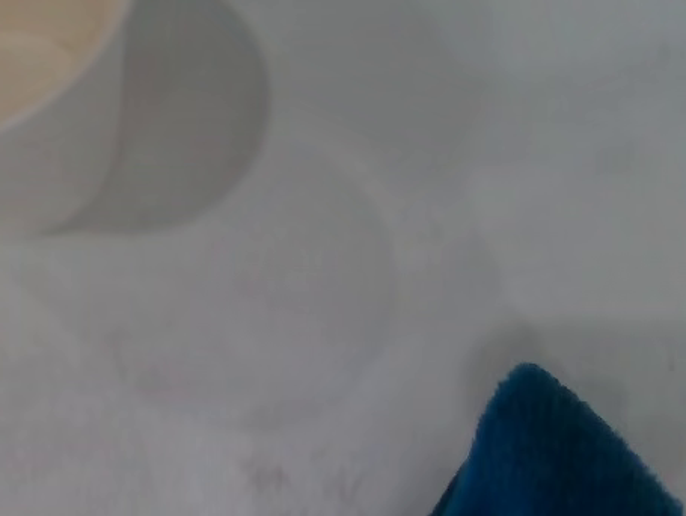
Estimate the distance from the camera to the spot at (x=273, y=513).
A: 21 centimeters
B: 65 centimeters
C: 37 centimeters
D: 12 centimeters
A: 21 centimeters

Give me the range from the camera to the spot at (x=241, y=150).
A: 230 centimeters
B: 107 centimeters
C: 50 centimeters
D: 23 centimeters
D: 23 centimeters

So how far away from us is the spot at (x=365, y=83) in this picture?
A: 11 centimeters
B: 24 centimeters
B: 24 centimeters

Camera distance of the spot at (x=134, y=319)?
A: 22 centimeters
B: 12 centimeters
A: 22 centimeters

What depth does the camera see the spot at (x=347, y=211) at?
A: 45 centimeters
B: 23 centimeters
B: 23 centimeters

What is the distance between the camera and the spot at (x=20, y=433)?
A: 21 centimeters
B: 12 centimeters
A: 21 centimeters

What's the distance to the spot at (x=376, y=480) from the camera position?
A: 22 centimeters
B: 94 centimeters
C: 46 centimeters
A: 22 centimeters

